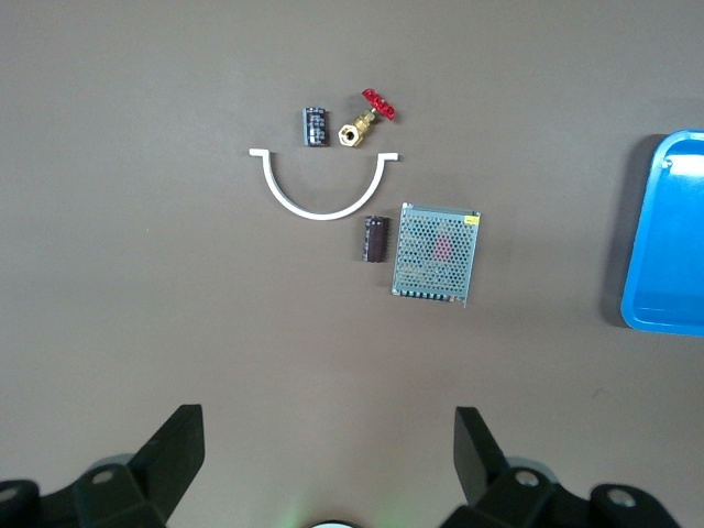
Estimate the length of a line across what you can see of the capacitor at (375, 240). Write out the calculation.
Real size: about 6.3 cm
Edges: (374, 262), (377, 216)
Size in the image = sqrt((377 - 374)^2 + (262 - 216)^2) = 46 px
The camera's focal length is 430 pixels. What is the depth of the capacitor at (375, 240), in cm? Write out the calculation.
Distance from the camera = focal length * real size / size in the image = 430 * 6.3 / 46 = 58.9 cm
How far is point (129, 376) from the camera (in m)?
0.669
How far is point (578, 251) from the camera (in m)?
0.591
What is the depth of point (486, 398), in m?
0.643
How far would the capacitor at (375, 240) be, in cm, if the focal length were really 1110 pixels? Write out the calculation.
Distance from the camera = focal length * real size / size in the image = 1110 * 6.3 / 46 = 152.0 cm
